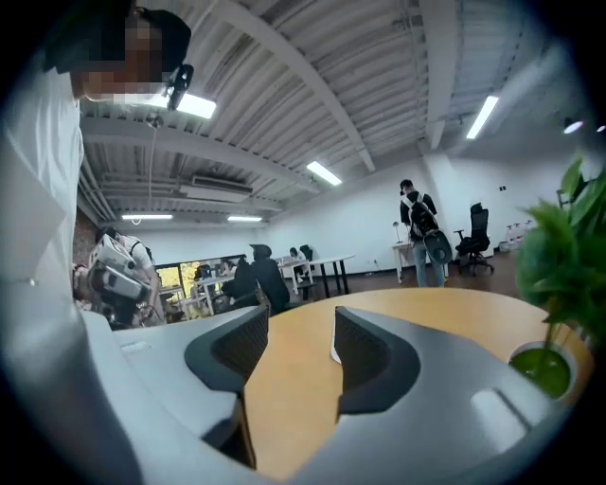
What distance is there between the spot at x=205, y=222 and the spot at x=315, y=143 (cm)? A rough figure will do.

Estimated: 427 centimetres.

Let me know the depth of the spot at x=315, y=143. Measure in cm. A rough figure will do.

264 centimetres or so.

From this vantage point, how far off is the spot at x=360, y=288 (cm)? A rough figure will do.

Around 285 centimetres.

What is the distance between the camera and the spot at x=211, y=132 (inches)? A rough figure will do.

It's 67 inches away.

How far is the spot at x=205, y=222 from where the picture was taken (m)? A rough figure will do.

4.40 metres, roughly.

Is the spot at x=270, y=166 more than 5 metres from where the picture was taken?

no

